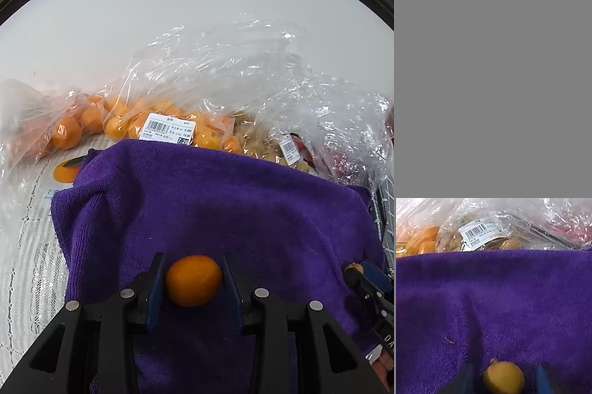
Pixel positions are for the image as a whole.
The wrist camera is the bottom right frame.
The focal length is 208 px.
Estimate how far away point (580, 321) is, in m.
0.153
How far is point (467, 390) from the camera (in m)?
0.091
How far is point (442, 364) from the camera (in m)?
0.145
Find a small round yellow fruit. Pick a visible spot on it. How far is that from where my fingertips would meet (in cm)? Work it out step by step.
Where the fingertips would meet: pixel (506, 372), depth ≈ 12.9 cm
Small round yellow fruit: pixel (504, 380), depth ≈ 11.2 cm
Ahead = object depth - fingertip depth = 11.2 - 12.9 = -1.7 cm
Right of the fingertips ≈ -0.2 cm
Down from the fingertips ≈ 0.0 cm
Straight-line distance = √(ahead² + right² + down²) = √((-1.7)² + (-0.2)² + 0.0²) = 1.7 cm
